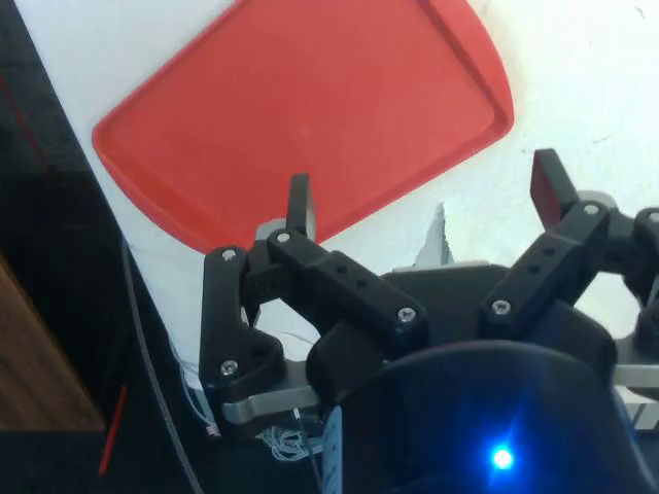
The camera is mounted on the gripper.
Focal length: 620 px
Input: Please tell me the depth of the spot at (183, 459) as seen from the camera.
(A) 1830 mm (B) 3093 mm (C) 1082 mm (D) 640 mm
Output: (D)
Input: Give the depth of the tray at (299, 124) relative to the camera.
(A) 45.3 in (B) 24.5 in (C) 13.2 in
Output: (B)
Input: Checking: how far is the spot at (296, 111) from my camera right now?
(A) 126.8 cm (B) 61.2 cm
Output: (B)
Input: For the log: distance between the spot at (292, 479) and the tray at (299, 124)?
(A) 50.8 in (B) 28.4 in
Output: (B)
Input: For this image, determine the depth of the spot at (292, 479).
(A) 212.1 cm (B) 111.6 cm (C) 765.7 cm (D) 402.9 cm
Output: (B)
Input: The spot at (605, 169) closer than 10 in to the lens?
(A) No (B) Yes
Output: (A)
